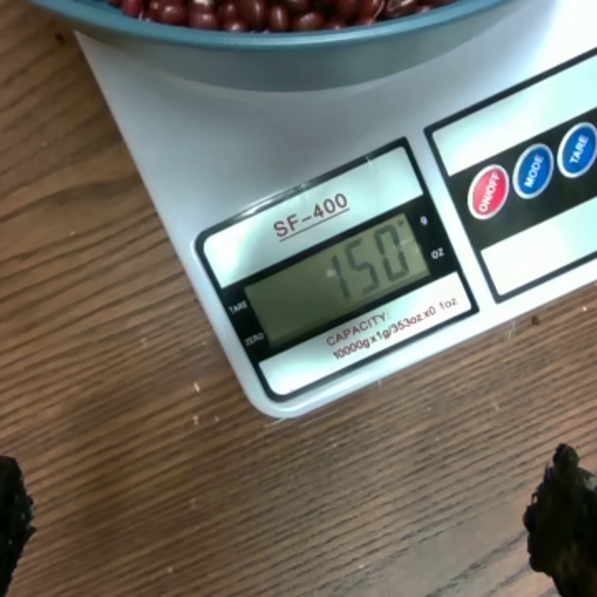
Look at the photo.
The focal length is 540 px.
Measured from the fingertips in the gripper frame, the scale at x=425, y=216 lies 3.9 cm right, 2.5 cm up and 8.1 cm forward.
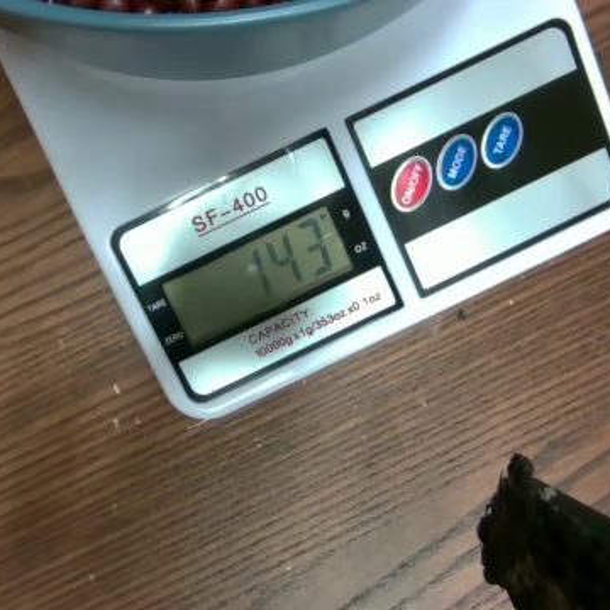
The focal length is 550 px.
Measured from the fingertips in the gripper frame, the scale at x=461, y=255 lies 6.5 cm right, 1.5 cm up and 8.0 cm forward.
